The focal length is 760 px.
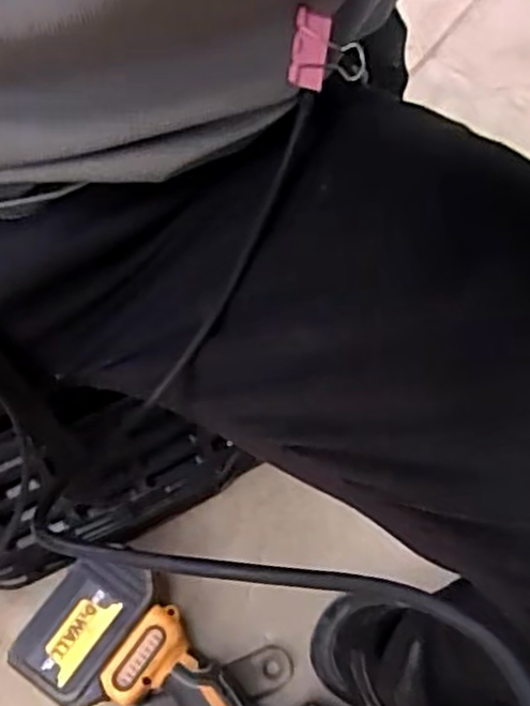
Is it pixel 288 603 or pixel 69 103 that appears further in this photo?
pixel 288 603

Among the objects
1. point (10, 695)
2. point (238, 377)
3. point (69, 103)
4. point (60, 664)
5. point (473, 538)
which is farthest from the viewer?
point (10, 695)

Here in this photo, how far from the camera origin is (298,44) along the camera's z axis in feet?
0.933

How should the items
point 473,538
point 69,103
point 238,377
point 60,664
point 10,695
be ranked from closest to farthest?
point 473,538 < point 69,103 < point 238,377 < point 60,664 < point 10,695

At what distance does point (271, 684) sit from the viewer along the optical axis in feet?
1.928

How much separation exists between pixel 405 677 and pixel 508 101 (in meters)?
0.692

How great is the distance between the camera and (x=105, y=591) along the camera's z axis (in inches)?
21.74

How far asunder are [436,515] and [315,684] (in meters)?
0.388

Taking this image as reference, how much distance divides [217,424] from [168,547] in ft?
1.080

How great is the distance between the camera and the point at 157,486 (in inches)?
22.61

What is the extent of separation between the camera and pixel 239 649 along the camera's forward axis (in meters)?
0.607

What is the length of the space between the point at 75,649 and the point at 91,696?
0.118 ft

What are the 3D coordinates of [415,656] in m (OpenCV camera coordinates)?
(0.091, 0.182, 0.444)

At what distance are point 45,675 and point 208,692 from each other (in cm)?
12.0

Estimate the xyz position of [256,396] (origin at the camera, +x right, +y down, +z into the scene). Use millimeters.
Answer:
(-4, 19, 323)

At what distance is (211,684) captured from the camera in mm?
548

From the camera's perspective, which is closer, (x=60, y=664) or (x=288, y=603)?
(x=60, y=664)

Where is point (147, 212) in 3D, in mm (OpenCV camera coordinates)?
(-49, -57, 322)

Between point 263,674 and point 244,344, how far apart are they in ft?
1.236

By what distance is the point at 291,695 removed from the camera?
58.0 centimetres

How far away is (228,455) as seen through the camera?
596 mm

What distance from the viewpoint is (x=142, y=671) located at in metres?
0.539
